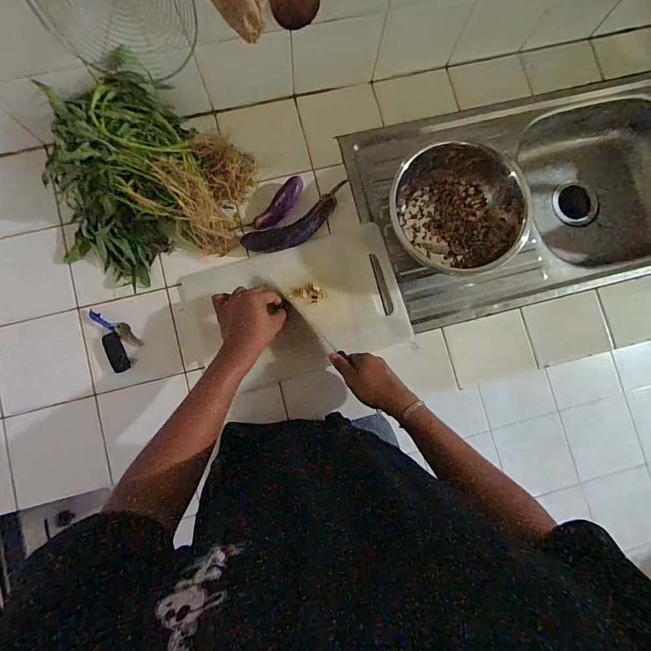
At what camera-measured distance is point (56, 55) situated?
544 mm

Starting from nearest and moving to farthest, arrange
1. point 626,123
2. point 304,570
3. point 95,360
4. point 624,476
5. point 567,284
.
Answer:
point 304,570, point 95,360, point 567,284, point 626,123, point 624,476

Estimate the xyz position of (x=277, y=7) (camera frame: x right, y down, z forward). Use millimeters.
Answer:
(-64, -422, 492)

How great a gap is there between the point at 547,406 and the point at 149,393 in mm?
1580

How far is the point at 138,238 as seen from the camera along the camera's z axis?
643 mm

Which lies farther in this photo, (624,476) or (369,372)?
(624,476)

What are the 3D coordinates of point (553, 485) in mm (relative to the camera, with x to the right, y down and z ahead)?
(968, 678, 1572)

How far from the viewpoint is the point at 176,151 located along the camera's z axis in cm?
60.3

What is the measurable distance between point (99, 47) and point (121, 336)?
1.380 ft

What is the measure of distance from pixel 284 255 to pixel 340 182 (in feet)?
0.562

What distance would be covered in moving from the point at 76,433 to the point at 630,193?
1.220m

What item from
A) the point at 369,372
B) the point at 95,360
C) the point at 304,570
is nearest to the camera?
the point at 304,570

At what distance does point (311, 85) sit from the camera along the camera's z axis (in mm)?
690

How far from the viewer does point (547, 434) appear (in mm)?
1588

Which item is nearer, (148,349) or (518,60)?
(148,349)

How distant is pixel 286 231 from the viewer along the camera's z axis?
2.203 feet

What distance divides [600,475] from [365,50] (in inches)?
74.08

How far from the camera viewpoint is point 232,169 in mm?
620

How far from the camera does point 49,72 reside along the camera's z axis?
552 millimetres

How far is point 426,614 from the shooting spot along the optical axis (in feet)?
1.322

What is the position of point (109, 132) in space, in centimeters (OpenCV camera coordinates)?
(-33.5, -30.0, 57.5)

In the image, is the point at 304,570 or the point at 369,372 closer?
the point at 304,570

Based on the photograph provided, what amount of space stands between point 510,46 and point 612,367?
1388 mm
